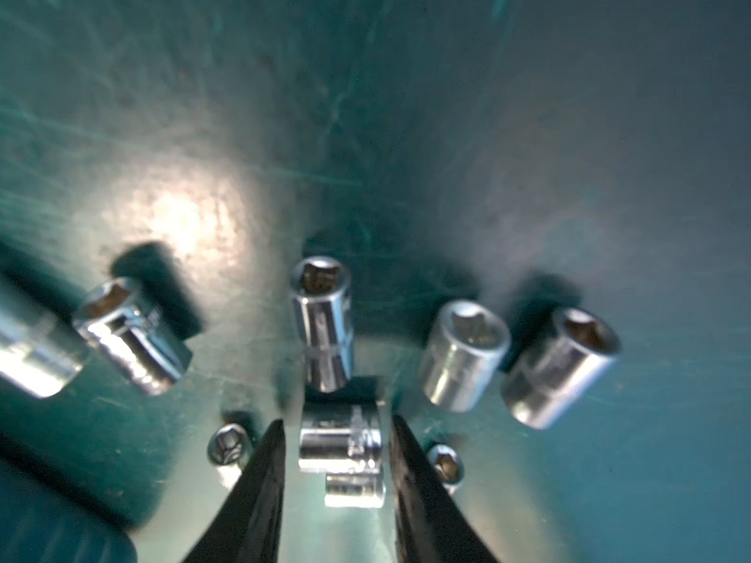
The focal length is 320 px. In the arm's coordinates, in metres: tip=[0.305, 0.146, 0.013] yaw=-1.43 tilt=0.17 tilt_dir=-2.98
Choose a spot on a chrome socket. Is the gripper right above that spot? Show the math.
Chrome socket: pixel (339, 439)
Going straight down, the gripper lands at: (330, 452)
Gap right in the image: about 0.002 m
Gap up in the image: about 0.016 m
Image right, in the arm's axes = (cos(yaw), sin(yaw)) = (cos(-1.43), sin(-1.43)) = (0.140, -0.990)
Image up, in the arm's axes = (-sin(yaw), cos(yaw)) = (0.990, 0.140)
Move = gap right * image right + gap up * image up = 0.002 * (0.140, -0.990) + 0.016 * (0.990, 0.140) = (0.016, 0.000) m
Target = tip + move = (0.305, 0.146) + (0.016, 0.000) = (0.321, 0.146) m
Distance to move = sqrt(0.016^2 + 0.000^2) = 0.016 m
Lined up (within 0.02 m)? 0.016 < 0.02, so yes
